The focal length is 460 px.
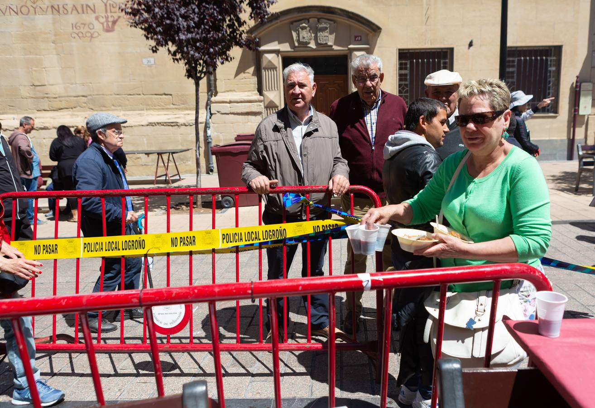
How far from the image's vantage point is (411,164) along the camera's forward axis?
113 inches

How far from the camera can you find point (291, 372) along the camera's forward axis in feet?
10.8

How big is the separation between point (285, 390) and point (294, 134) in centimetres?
185

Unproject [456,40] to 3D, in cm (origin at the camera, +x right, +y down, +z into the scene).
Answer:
(452, -465, 1320)

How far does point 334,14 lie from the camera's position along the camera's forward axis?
12.7m

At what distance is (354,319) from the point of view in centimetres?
336

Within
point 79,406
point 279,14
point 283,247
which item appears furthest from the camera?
point 279,14

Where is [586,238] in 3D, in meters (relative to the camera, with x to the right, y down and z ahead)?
(3.90, 0.47, 6.26)

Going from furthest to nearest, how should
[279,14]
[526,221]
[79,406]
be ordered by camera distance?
[279,14], [79,406], [526,221]

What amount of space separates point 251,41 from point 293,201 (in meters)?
6.70

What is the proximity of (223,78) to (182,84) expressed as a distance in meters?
1.18

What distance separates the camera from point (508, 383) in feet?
5.54

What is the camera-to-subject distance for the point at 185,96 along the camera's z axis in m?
13.2

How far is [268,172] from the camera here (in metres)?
3.64

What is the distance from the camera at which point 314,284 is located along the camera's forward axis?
173cm

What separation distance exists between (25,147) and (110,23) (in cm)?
644

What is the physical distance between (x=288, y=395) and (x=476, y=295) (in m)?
1.49

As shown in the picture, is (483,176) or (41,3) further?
(41,3)

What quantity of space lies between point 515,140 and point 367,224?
3875mm

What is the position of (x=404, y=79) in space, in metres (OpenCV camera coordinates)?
(3.16, -3.67, 13.68)

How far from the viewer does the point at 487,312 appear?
210 cm

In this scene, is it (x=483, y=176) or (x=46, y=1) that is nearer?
(x=483, y=176)

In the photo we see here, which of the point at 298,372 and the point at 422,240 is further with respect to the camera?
the point at 298,372
